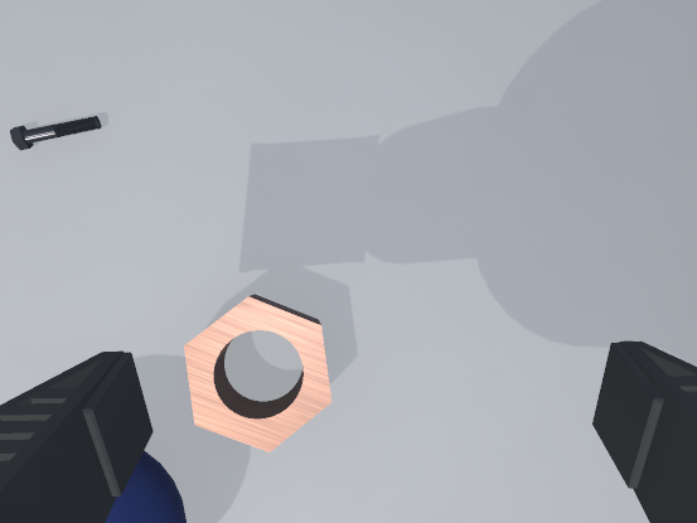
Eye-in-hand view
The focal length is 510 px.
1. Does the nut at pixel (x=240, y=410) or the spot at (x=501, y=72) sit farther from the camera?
Looks like the spot at (x=501, y=72).
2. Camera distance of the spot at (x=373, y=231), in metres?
That's 0.169 metres.
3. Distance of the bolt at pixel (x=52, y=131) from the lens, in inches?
Approximately 6.1 inches.
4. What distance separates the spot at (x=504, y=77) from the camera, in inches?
That's 6.9 inches.
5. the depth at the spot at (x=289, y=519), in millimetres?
163 millimetres or so.
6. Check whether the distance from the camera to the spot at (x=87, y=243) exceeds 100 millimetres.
yes
